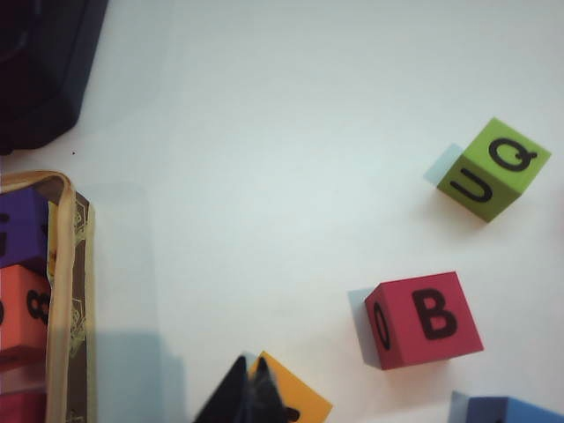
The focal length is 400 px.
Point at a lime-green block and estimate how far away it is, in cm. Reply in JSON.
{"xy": [467, 184], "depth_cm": 31.6}
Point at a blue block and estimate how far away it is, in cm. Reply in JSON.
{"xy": [485, 409], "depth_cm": 24.7}
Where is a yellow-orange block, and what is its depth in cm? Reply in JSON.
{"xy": [308, 407], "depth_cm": 22.0}
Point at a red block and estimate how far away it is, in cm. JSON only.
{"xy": [24, 407], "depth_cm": 21.4}
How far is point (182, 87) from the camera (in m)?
0.382
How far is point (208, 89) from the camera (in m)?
0.382
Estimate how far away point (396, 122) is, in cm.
37.4
